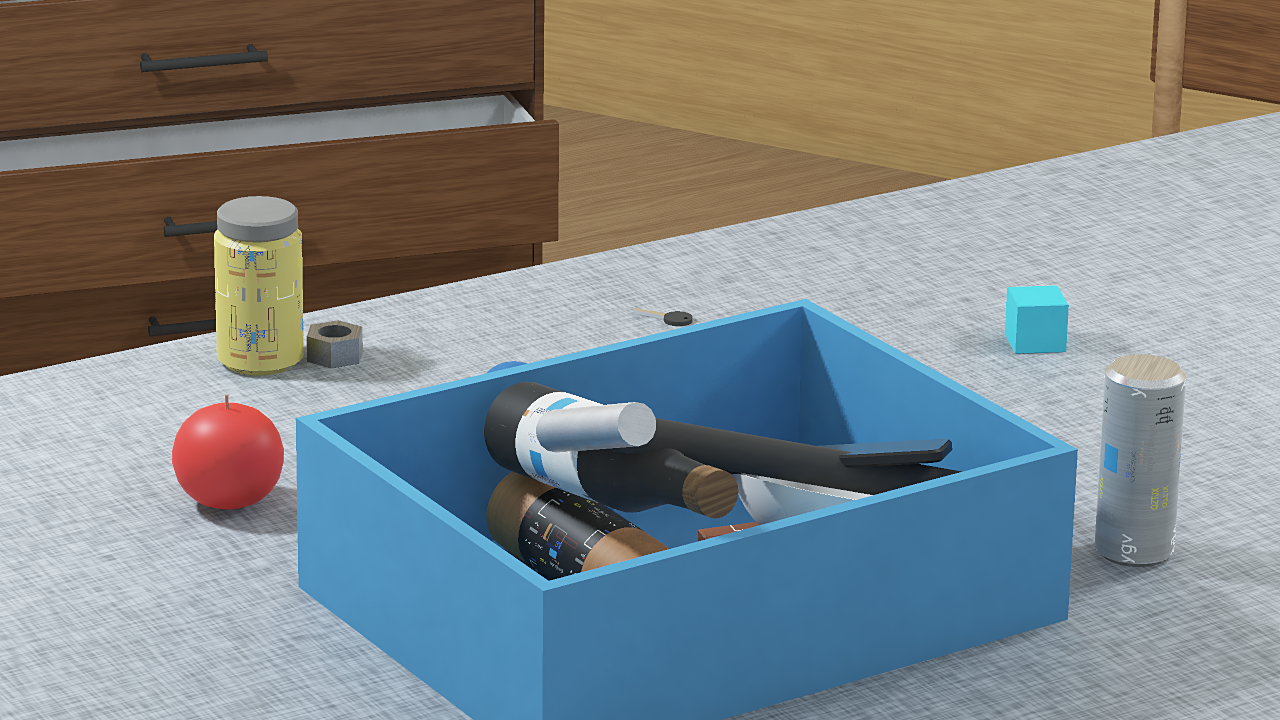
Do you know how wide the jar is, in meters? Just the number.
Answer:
0.06
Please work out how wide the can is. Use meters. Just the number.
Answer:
0.05
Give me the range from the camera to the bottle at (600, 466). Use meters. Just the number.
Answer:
2.74
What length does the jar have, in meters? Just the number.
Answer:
0.13
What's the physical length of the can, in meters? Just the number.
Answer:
0.14
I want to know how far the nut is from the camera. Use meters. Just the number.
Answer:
3.19
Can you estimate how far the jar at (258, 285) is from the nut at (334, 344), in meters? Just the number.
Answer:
0.08
